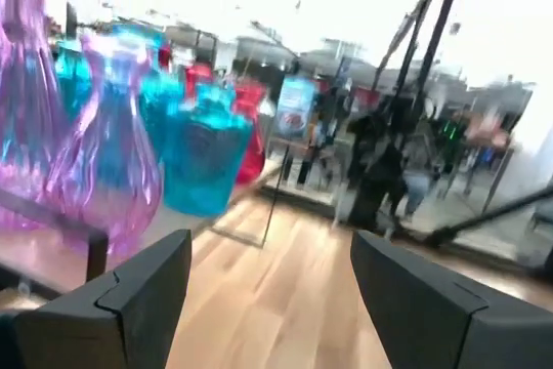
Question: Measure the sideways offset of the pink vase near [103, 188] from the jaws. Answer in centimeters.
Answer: About 9 centimeters left, I think.

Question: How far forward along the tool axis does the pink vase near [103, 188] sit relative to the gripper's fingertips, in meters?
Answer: Approximately 0.07 meters.

